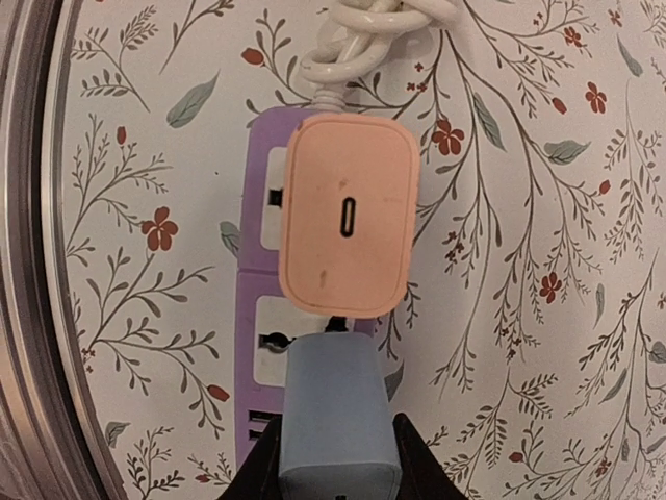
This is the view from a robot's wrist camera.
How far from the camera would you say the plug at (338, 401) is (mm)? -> 77 millimeters.
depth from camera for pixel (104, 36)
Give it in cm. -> 13.2 centimeters.
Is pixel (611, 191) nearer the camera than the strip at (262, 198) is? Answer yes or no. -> No.
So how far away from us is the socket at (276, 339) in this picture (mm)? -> 110 millimeters.
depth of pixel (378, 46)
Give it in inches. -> 4.6 inches.
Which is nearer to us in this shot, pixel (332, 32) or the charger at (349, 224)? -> The charger at (349, 224).
